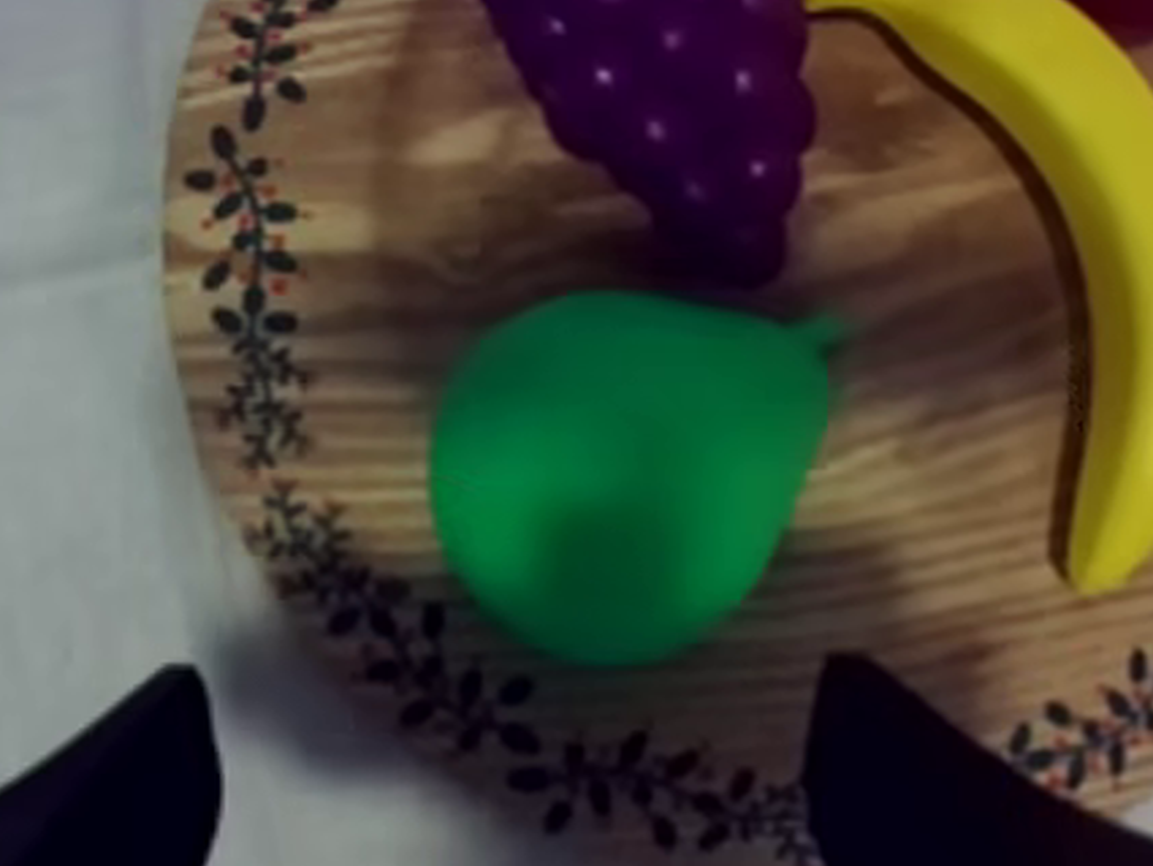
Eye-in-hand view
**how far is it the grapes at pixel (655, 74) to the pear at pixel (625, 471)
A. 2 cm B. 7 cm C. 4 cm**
B

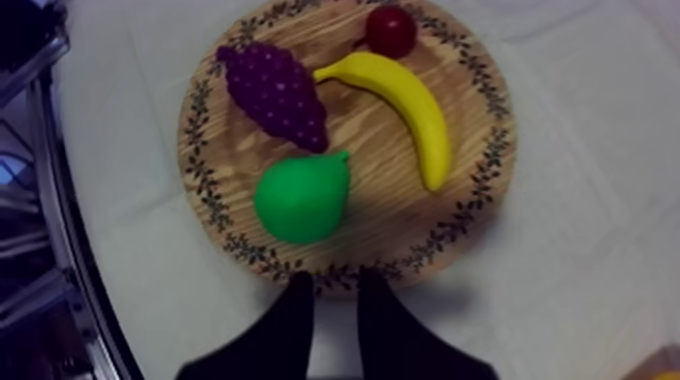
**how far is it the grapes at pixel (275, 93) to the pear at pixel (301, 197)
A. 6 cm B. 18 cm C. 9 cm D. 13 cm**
C

